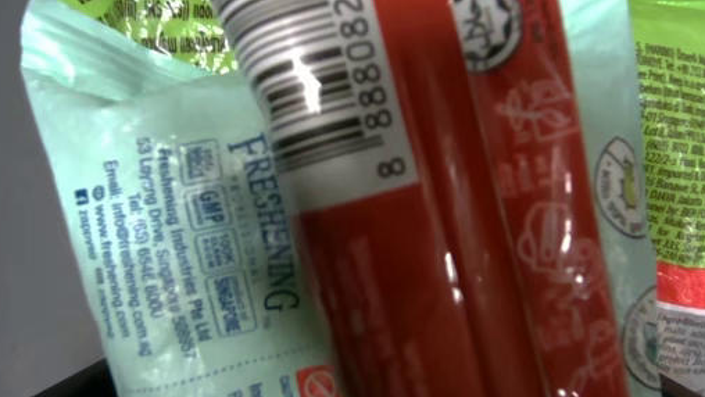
Is it the spot at pixel column 343, row 111 or the spot at pixel column 39, row 279 that's closer to the camera? Format: JSON
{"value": "spot at pixel column 343, row 111"}
what depth is the spot at pixel column 540, row 138 at
In mm, please. Format: JSON
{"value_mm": 54}
What depth would a depth sensor at the camera report for the spot at pixel column 379, row 292 in mm? Format: JSON
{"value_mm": 52}
The spot at pixel column 39, row 196 is how far from the spot at pixel column 39, row 279 in mm? Format: JSON
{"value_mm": 19}
which one closer to camera, the spot at pixel column 39, row 196 or the spot at pixel column 179, row 289? Format: JSON
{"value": "spot at pixel column 179, row 289"}
What is the distance between the spot at pixel column 379, row 292 and the spot at pixel column 540, row 138, measured point to point in mm? Format: JSON
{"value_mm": 27}
